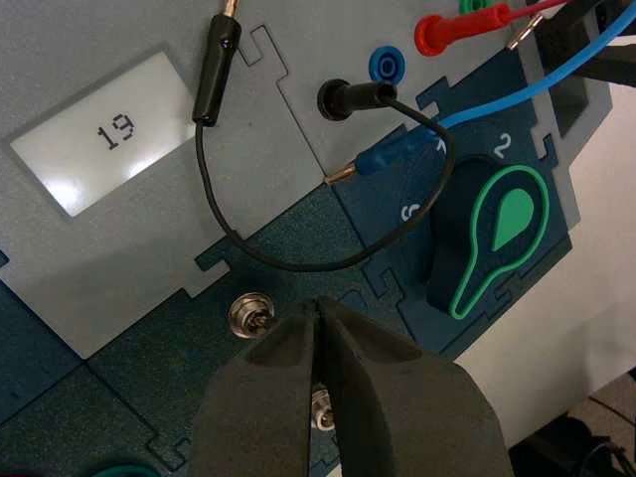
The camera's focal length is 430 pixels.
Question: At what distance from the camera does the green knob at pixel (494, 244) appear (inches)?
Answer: approx. 7.0 in

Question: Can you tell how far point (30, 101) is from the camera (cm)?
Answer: approx. 10.9 cm

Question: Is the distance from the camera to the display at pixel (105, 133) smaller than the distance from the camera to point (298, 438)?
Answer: no

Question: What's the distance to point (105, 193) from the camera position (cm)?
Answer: approx. 12.3 cm

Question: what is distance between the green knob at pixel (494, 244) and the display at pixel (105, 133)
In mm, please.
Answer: approx. 148 mm

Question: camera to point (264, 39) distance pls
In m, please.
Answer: approx. 0.134 m

